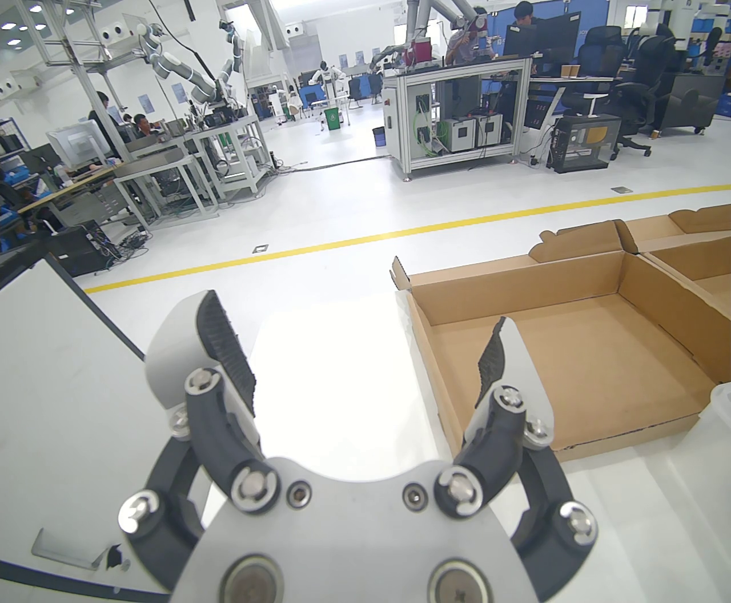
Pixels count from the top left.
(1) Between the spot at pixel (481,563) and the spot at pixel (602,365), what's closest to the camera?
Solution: The spot at pixel (481,563)
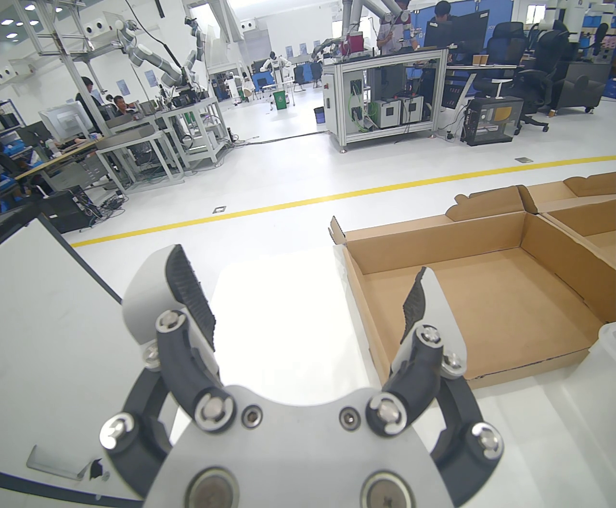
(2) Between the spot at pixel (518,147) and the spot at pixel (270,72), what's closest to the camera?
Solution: The spot at pixel (518,147)
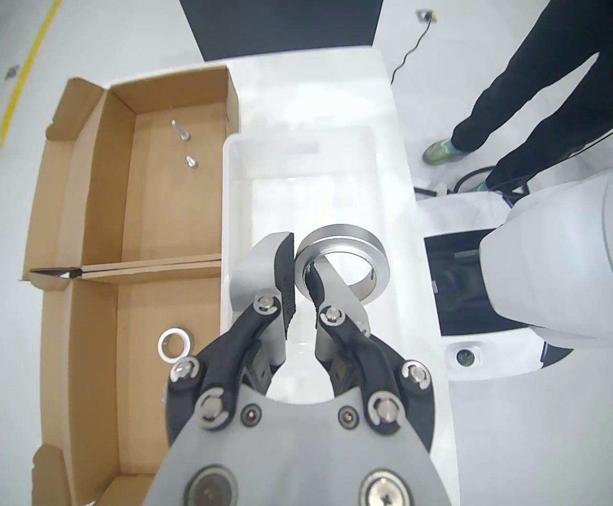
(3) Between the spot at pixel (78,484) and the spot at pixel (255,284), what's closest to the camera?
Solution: The spot at pixel (255,284)
